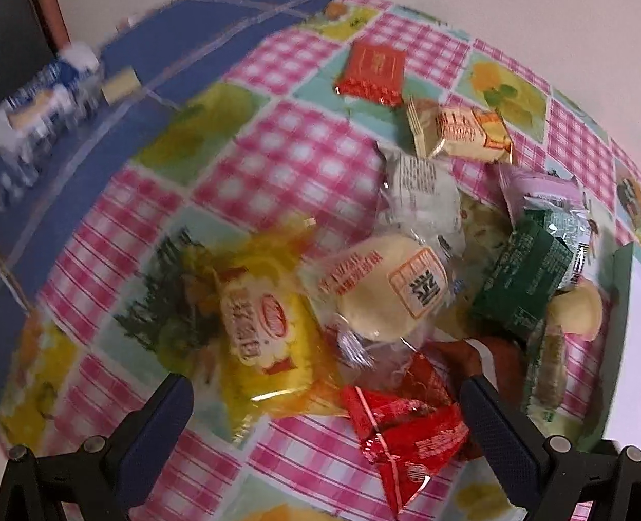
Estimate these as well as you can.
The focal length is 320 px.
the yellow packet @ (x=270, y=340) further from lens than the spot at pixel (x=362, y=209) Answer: No
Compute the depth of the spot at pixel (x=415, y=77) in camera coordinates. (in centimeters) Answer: 27.7
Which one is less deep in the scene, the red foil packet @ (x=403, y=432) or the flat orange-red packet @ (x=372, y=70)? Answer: red foil packet
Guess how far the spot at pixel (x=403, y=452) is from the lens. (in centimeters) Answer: 11.7
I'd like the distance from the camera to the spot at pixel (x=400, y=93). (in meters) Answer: 0.245
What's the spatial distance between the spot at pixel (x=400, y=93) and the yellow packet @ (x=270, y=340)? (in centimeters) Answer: 23.3
